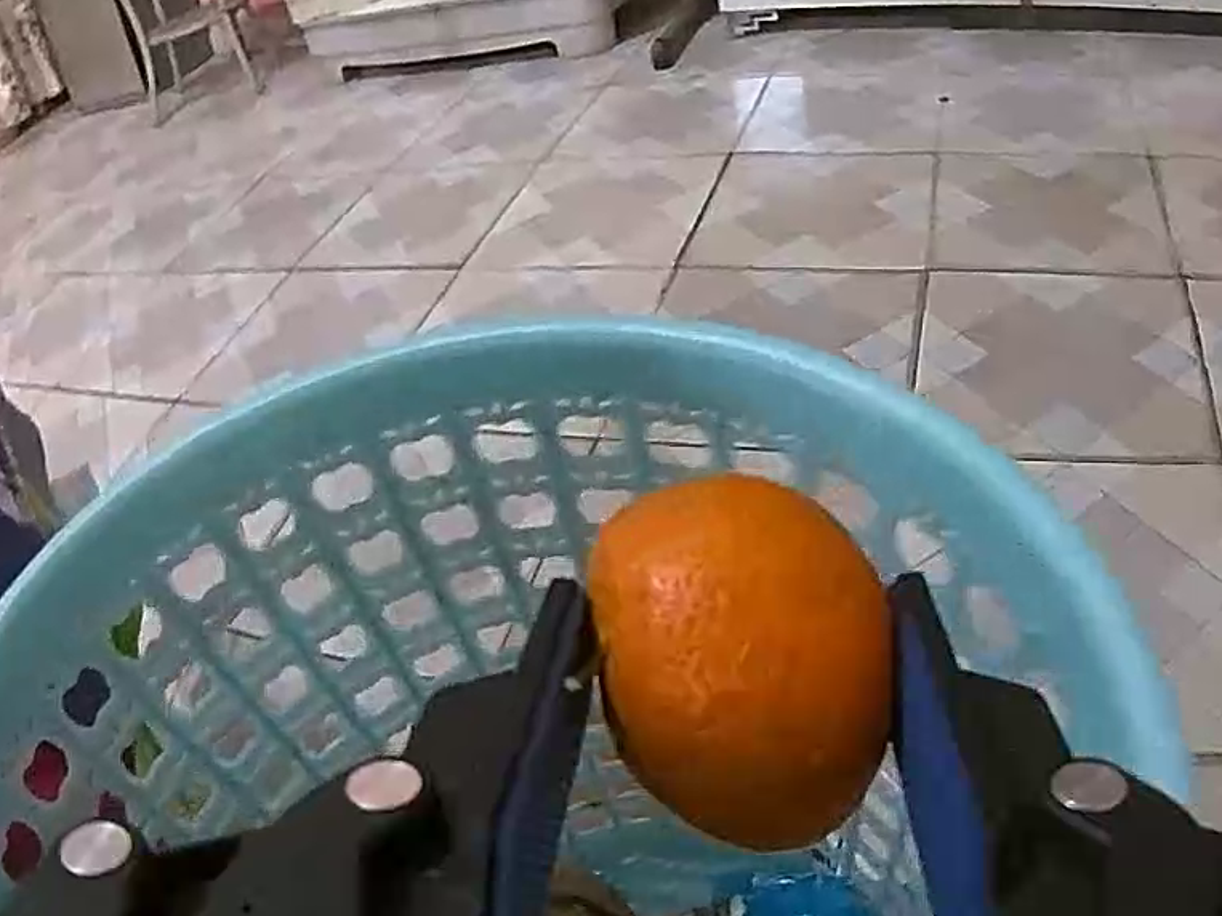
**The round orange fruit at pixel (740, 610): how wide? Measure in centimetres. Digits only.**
3

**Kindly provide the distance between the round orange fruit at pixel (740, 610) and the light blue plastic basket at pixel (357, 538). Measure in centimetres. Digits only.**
18

